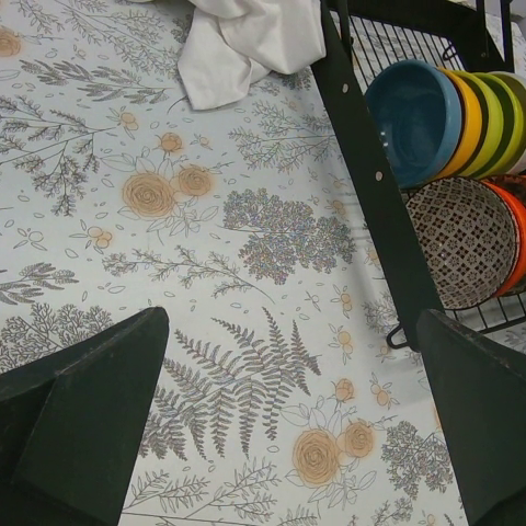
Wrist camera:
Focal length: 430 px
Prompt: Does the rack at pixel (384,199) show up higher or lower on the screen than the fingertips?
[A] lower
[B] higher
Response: B

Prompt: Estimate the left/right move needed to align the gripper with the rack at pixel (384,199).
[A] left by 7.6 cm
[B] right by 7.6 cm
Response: B

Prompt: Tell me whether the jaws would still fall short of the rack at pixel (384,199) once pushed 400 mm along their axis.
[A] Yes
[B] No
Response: B

